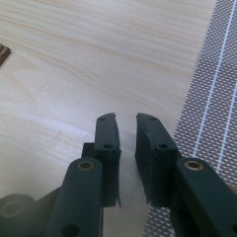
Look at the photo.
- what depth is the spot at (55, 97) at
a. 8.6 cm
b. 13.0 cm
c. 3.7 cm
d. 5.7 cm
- b.
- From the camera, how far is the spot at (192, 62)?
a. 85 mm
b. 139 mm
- b.
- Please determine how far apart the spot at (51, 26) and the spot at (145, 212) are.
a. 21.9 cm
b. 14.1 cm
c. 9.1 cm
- b.
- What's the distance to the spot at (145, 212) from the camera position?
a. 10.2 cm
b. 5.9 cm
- a.
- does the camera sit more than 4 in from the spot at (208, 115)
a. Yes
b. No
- a.
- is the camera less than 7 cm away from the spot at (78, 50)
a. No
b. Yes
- a.
